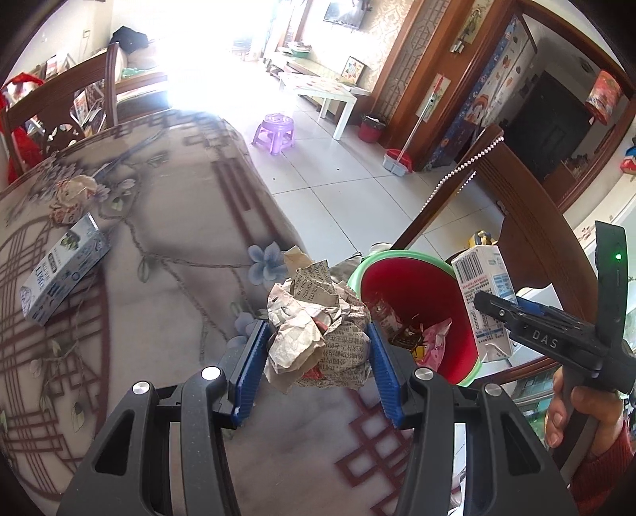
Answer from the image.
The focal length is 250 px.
**I want to know how far the patterned table at pixel (159, 222) is from the camera. (Unit: cm) Reply in plain English.**
From where the picture was taken, the patterned table at pixel (159, 222) is about 25.5 centimeters away.

**Identify the one closer to the camera: the crumpled newspaper ball at pixel (318, 330) or the point at (460, 90). Reply in plain English.**
Measured from the camera, the closer of the crumpled newspaper ball at pixel (318, 330) and the point at (460, 90) is the crumpled newspaper ball at pixel (318, 330).

**Need to know the nearer one: the point at (348, 297) or the point at (445, 223). Reply in plain English.**
Of the two, the point at (348, 297) and the point at (445, 223), the one nearest the camera is the point at (348, 297).

**What's the distance to the purple stool at pixel (274, 133) from the camera position (cm)? Reply in plain English.**
The z-distance from the camera to the purple stool at pixel (274, 133) is 150.3 centimeters.

**Tell me the distance from the camera to the point at (194, 178). (Unit: cm) Reply in plain English.**
The distance between the lens and the point at (194, 178) is 30.6 centimeters.

**How long would a straight line from the patterned table at pixel (159, 222) to the crumpled newspaper ball at pixel (318, 330) be (cm)? Reply in plain English.**
The real-world distance between the patterned table at pixel (159, 222) and the crumpled newspaper ball at pixel (318, 330) is approximately 26.1 centimeters.

